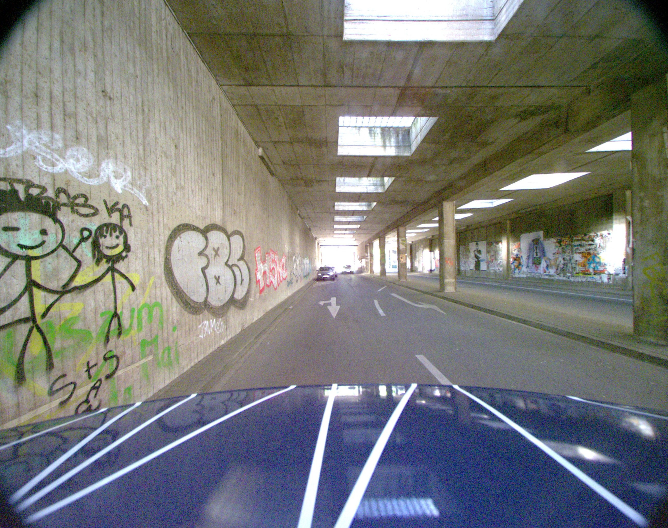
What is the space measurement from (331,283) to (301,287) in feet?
15.0

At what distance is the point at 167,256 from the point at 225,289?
1.69 metres

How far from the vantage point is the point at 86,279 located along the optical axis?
2.02 m

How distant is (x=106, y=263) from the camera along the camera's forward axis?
2215 mm

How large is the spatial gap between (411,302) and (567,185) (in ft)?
28.7

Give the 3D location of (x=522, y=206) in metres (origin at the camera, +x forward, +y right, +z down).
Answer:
(14.57, 11.63, -3.73)

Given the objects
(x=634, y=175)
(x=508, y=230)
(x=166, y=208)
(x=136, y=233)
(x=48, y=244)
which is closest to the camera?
(x=48, y=244)

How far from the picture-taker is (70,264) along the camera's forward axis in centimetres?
187

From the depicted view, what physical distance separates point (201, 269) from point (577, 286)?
17.9 metres

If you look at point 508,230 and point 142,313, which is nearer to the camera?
point 142,313

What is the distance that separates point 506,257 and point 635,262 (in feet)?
52.9

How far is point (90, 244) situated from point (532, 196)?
16.3 m

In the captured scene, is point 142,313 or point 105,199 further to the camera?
point 142,313

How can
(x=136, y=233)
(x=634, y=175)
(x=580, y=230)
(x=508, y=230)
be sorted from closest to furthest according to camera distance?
(x=136, y=233)
(x=634, y=175)
(x=580, y=230)
(x=508, y=230)

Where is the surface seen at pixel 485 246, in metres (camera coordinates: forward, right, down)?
(20.56, 13.19, -1.77)

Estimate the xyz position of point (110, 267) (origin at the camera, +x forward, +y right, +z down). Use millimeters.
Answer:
(2208, -2111, 5)

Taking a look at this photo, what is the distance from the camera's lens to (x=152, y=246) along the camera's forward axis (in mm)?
2793

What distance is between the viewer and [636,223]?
380 cm

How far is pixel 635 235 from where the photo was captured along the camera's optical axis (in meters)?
3.84

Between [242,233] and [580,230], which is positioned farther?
[580,230]

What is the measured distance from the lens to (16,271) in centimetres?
158

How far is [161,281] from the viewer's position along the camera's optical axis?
292 cm

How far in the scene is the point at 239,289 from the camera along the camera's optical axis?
17.4 feet
